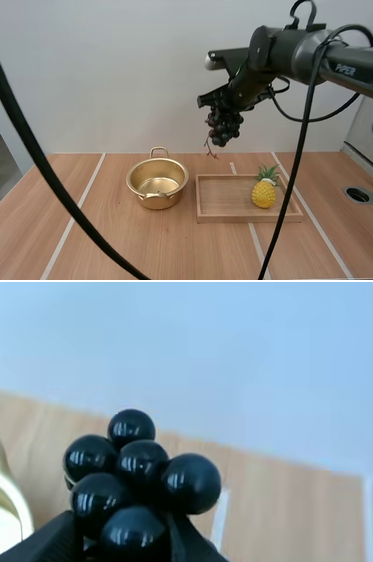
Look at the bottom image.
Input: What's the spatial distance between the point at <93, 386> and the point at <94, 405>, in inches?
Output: They're about 1.7 inches apart.
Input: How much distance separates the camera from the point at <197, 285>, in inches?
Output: Depth: 9.3 inches.
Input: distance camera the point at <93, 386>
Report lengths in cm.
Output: 37.4 centimetres or so.
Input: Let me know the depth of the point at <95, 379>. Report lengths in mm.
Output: Roughly 363 millimetres from the viewpoint.
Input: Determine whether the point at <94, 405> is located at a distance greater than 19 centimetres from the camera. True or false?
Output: True.
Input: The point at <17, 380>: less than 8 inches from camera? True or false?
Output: False.
